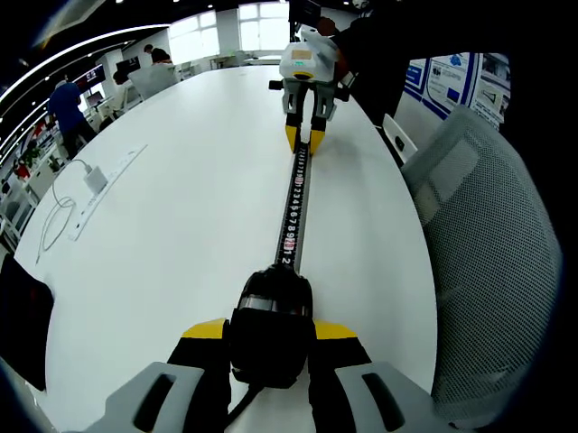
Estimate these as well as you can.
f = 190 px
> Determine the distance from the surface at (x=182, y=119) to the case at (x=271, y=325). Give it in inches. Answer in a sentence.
It's about 23.2 inches.
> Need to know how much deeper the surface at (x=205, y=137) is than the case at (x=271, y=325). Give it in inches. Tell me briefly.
10.8 inches farther.
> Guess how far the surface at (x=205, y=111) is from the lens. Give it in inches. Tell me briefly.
18.6 inches from the camera.
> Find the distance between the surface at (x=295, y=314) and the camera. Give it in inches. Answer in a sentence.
That's 3.6 inches.
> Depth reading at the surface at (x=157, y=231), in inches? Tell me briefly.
Somewhere near 8.8 inches.
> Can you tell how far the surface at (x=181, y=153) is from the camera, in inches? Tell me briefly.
13.0 inches or so.
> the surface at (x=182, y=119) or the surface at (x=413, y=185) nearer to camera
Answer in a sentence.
The surface at (x=413, y=185) is nearer.
